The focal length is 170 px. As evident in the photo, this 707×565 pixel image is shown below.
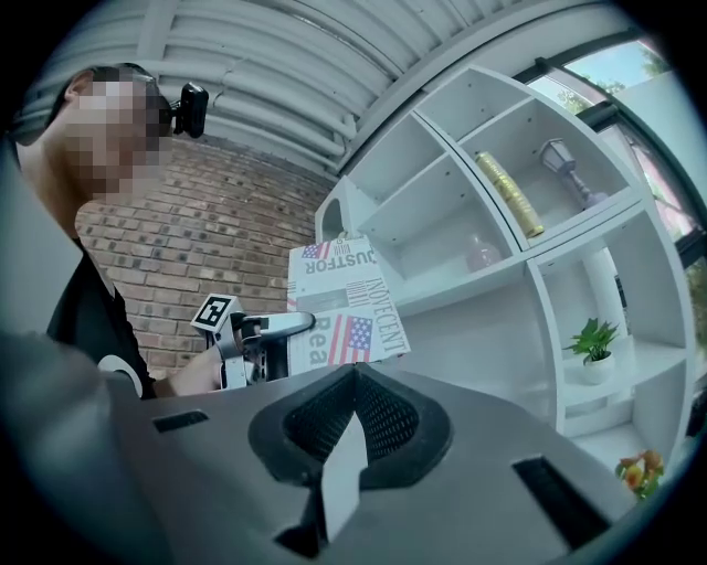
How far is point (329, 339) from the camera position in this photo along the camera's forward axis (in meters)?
0.226

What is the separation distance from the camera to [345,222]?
0.642 metres

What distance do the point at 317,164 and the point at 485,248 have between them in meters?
1.506

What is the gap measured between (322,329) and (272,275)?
25.35 inches

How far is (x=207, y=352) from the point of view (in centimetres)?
18.7

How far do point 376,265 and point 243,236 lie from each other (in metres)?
0.757

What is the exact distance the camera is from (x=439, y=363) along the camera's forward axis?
22.26 inches

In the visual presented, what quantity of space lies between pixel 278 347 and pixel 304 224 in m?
0.918

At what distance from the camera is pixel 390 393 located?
6.9cm

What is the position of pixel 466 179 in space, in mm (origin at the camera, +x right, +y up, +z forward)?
(348, 315, 414)

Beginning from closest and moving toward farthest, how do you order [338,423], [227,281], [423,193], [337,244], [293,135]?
1. [338,423]
2. [337,244]
3. [423,193]
4. [227,281]
5. [293,135]

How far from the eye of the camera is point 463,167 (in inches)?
12.09

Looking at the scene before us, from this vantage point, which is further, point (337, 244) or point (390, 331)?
point (337, 244)

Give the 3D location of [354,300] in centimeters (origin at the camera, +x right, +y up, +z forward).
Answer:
(-0.1, -3.2, 26.1)

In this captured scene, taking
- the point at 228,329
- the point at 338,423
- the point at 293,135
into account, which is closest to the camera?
the point at 338,423

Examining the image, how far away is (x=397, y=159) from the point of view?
636mm

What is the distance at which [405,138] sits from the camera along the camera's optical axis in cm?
54.3

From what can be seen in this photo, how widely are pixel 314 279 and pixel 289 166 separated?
1.305 meters

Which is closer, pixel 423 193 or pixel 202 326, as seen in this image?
pixel 202 326

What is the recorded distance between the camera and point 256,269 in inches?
28.52

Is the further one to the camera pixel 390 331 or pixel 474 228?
pixel 474 228

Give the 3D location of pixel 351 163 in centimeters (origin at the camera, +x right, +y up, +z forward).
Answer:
(-2.6, 108.0, 135.8)

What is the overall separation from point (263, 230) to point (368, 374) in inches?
36.97
